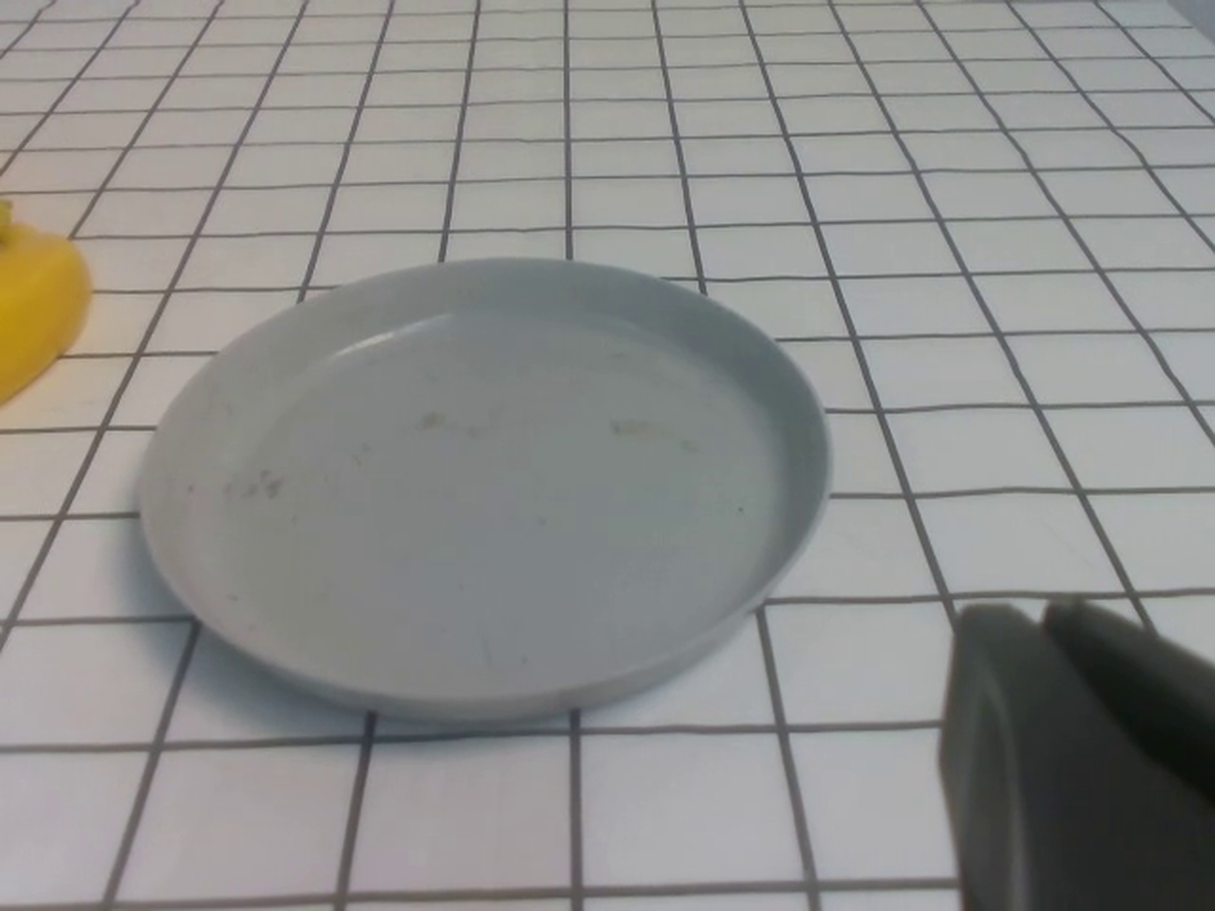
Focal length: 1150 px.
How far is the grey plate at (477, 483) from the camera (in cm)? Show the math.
True size ~ 18.8 cm
Edge pixels: (137, 490), (828, 490)
Size in pixels = 828 - 137 = 691 px
Distance = focal length * true size / size in pixels = 1150 * 18.8 / 691 = 31.3 cm
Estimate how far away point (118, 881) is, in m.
0.250
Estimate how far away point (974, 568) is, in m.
0.317
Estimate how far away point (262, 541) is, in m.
0.322
